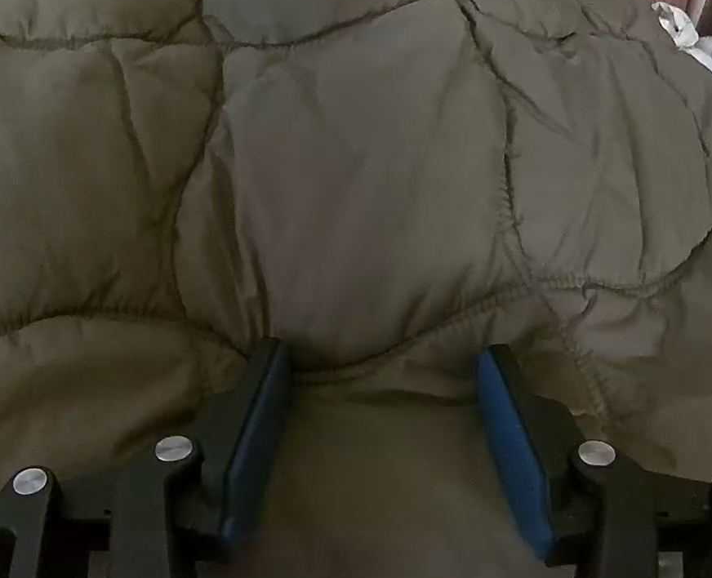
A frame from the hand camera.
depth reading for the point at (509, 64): 0.137 meters
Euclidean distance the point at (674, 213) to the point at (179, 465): 0.147 meters
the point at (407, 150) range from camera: 0.124 meters
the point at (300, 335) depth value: 0.120 meters
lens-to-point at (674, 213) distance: 0.131 meters
